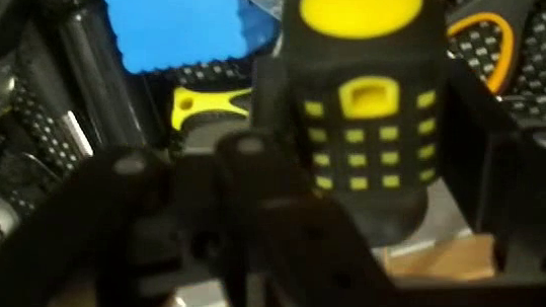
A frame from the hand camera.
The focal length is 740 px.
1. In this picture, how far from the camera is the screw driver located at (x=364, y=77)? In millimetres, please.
Its depth is about 139 millimetres.
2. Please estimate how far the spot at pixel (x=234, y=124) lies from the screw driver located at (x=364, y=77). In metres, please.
About 0.174 metres.
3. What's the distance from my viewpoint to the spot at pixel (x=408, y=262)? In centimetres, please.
Looks like 22.2 centimetres.
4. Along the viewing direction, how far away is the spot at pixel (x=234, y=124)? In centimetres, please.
Maybe 31.0 centimetres.
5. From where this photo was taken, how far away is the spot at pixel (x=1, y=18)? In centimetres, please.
I'd estimate 29.1 centimetres.
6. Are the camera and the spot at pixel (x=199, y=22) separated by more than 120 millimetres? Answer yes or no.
yes
